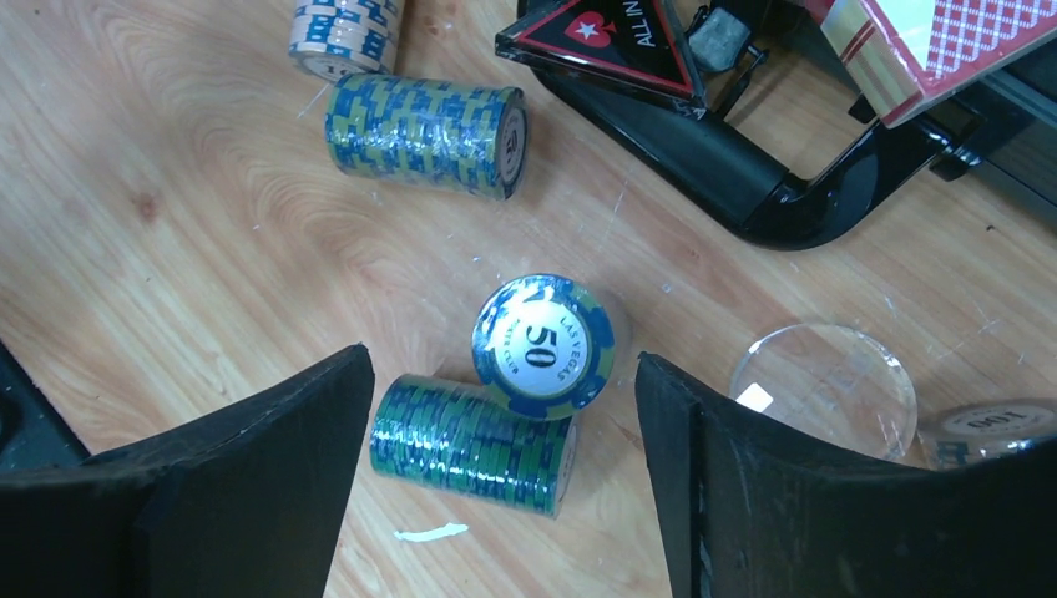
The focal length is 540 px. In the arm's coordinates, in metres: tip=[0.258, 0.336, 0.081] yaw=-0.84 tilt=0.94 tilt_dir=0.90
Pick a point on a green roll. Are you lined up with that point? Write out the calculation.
Green roll: pixel (430, 133)
Where the gripper would land if lowered vertically: (501, 360)
Error right in the picture ≈ -0.032 m
Error up in the picture ≈ 0.074 m
Picture right, in the arm's axes = (cos(yaw), sin(yaw)) = (cos(-0.84), sin(-0.84)) = (0.667, -0.745)
Picture up, in the arm's axes = (-sin(yaw), cos(yaw)) = (0.745, 0.667)
Move = error right * picture right + error up * picture up = -0.032 * (0.667, -0.745) + 0.074 * (0.745, 0.667) = (0.034, 0.073) m
New position = tip + move = (0.258, 0.336) + (0.034, 0.073) = (0.292, 0.409) m
Distance to move = sqrt(0.034^2 + 0.073^2) = 0.081 m
Lined up (within 0.02 m)? 0.081 >= 0.02, so no
